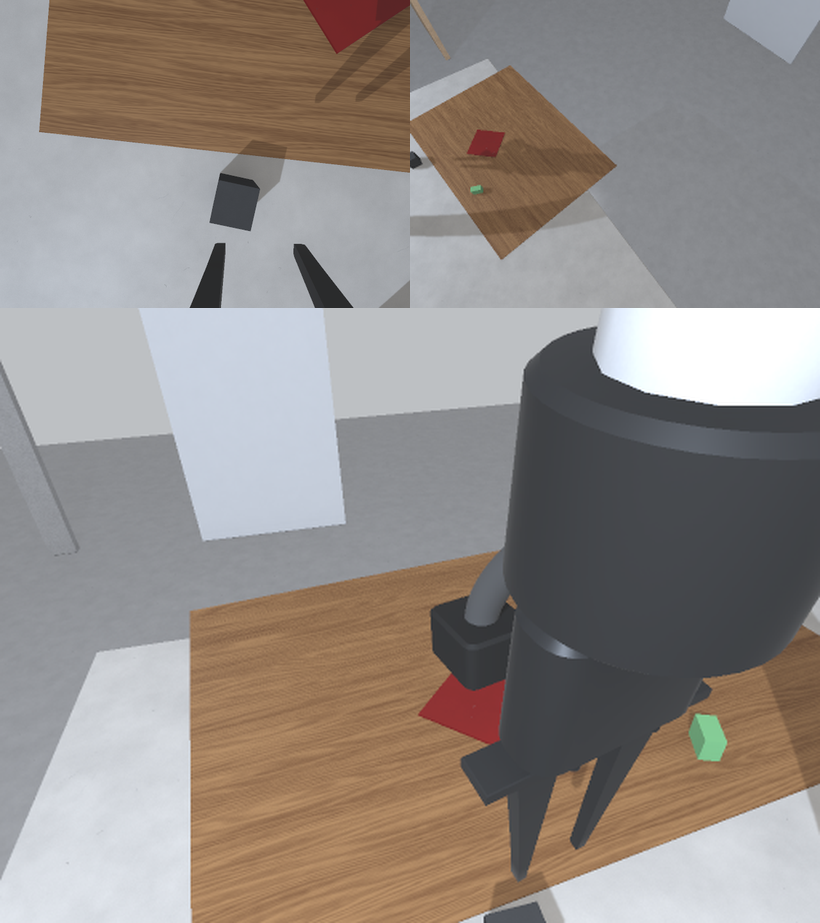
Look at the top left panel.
the block at (x=235, y=202) observed depth: 0.164m
estimated depth of the spot at (x=381, y=201): 0.193m
d(the block at (x=235, y=202), the spot at (x=381, y=201)): 0.152m
